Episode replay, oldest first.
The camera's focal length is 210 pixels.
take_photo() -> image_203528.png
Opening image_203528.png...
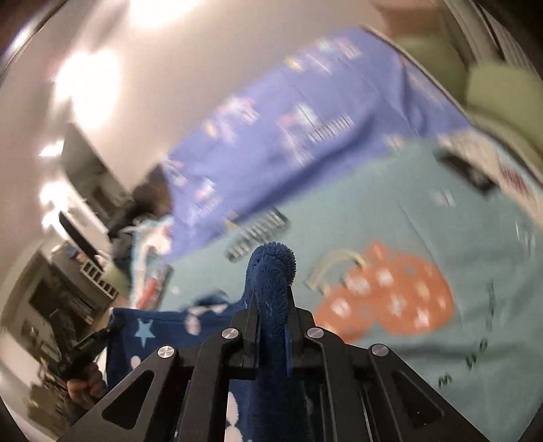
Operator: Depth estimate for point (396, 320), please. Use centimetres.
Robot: 15.4 centimetres
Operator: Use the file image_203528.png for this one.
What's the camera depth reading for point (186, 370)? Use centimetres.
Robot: 6.3 centimetres
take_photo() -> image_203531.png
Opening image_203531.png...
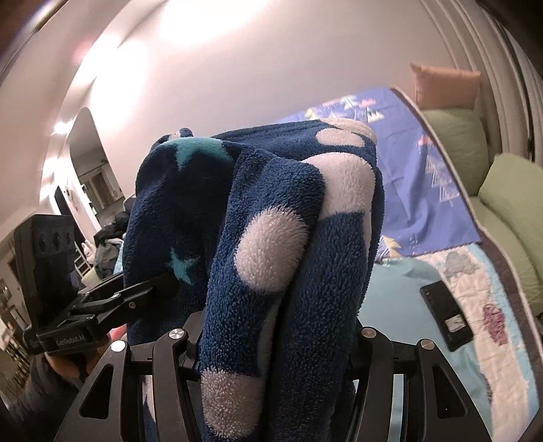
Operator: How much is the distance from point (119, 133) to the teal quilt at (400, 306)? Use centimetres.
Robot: 205.9 centimetres
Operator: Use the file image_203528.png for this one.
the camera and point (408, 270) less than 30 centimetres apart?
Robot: yes
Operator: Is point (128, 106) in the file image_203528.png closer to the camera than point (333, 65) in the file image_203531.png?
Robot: no
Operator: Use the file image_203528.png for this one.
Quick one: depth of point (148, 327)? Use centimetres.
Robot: 28.3 centimetres
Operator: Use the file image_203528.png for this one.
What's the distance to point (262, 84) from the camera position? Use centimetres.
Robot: 86.4 centimetres
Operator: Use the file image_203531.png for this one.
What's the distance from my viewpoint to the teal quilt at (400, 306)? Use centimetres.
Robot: 32.7 centimetres
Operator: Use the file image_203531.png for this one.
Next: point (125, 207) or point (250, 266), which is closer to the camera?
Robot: point (250, 266)
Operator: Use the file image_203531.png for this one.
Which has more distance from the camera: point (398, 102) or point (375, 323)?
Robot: point (398, 102)
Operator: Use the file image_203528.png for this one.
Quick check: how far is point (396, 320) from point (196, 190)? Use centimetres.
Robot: 111.0 centimetres
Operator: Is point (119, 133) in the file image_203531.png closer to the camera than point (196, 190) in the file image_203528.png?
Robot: no
